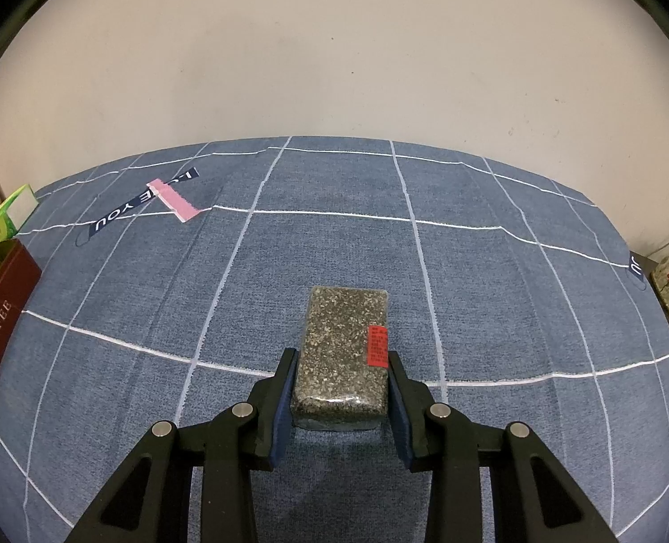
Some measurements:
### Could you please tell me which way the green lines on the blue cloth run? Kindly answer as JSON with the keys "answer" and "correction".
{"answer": "They cross each other to form a grid.", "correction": "The lines on the cloth are white, not green."}

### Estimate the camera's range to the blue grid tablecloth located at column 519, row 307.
About 0.147 metres.

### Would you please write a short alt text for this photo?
A black gripper holds a wrapped, speckled block with a red label over a blue cloth with white lines.

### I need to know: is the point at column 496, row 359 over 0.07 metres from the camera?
Yes.

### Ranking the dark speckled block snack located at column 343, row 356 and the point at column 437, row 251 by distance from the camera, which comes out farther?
The point at column 437, row 251.

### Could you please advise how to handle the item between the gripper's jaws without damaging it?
Grip its sides gently.

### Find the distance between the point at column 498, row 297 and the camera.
About 0.153 metres.

